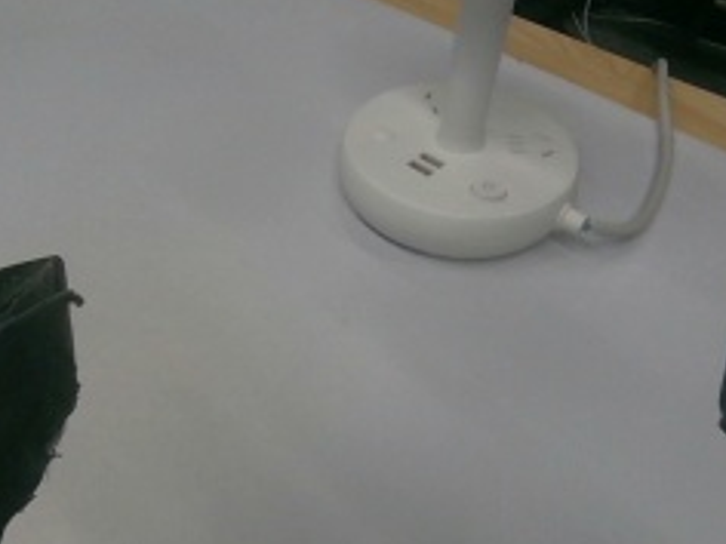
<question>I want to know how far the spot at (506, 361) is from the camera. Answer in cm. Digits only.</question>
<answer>27.5</answer>
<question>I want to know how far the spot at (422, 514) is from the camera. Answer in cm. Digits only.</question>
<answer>22.9</answer>
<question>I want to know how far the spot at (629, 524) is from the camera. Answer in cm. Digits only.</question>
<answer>23.1</answer>
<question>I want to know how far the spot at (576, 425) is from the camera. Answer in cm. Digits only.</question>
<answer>25.7</answer>
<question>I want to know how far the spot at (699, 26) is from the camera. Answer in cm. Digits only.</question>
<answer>191.2</answer>
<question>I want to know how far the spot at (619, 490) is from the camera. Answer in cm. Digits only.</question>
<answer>24.0</answer>
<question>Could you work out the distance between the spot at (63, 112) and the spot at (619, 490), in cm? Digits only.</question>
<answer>34.4</answer>
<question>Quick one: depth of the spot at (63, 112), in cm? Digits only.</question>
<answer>37.9</answer>
